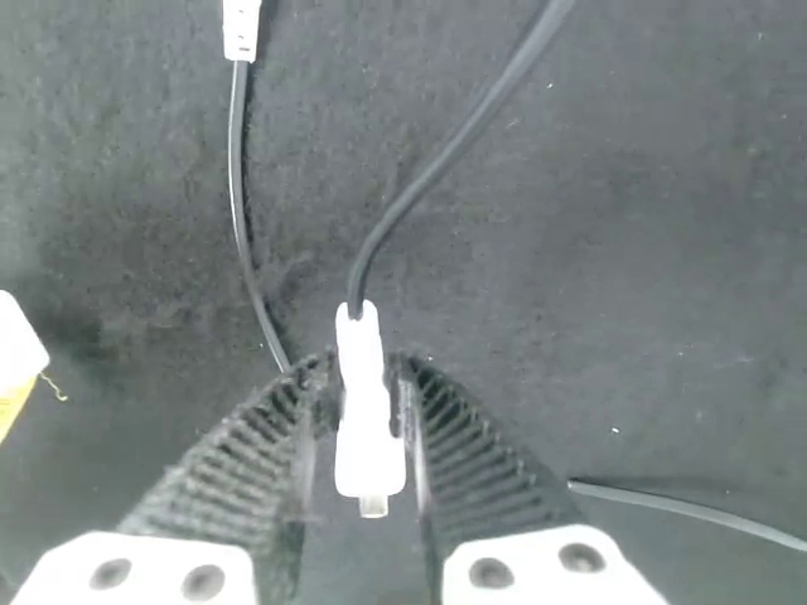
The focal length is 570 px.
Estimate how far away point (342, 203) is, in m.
0.200
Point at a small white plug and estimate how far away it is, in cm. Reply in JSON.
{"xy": [242, 37], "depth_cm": 18.6}
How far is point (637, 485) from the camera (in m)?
0.224
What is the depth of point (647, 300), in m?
0.204
